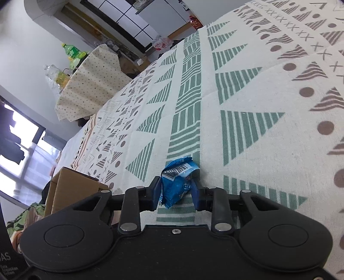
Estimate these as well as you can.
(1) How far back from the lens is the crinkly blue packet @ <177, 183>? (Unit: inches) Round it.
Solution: ~5 inches
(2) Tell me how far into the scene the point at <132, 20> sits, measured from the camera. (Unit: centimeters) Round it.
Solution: ~235 centimeters
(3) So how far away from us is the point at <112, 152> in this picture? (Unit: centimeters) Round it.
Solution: ~35 centimeters
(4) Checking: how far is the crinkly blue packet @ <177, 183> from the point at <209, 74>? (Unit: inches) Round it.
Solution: ~7 inches
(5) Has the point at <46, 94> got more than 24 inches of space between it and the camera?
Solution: yes
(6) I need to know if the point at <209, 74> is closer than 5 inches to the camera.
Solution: no
